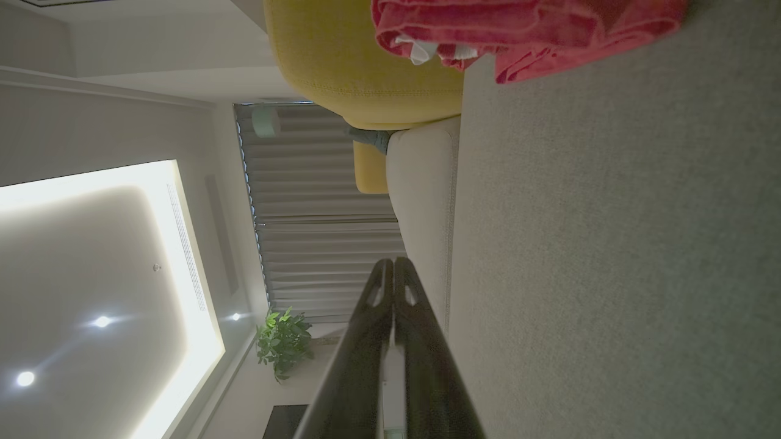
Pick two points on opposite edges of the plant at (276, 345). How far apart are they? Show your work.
Actual size ≈ 71.9 cm
Edges: (259, 360), (306, 323)
Size in pixels = √((306 − 259)² + (360 − 323)²) = 60 px
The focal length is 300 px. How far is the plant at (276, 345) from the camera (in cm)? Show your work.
Depth = focal length × actual size / size in pixels = 300 × 71.9 / 60 = 359.5 cm
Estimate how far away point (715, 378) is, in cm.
10.2
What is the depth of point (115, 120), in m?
2.18
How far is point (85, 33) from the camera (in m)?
1.53
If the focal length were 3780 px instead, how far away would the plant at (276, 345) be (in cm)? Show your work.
Depth = focal length × actual size / size in pixels = 3780 × 71.9 / 60 = 4529.7 cm
